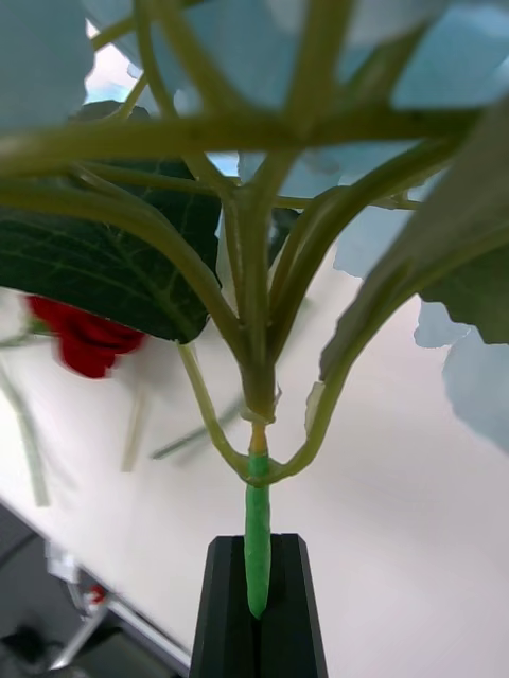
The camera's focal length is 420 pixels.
Query: Is the point at column 108, row 339 out past 60 cm from the camera?
Result: Nope
Query: Estimate depth: the point at column 153, row 407. Answer in cm.
Result: 34.2 cm
Query: How far is the point at column 122, row 552 from the point at column 108, row 339 (cm)?
Result: 21.5 cm
Query: Estimate depth: the point at column 50, row 429. Answer in cm.
Result: 40.1 cm
Query: Give the depth of the point at column 156, row 448 relative to the camera. Answer in cm.
Result: 34.5 cm
Query: Check whether the distance from the camera to the point at column 423, row 333 exceeds 10 cm.
Result: Yep
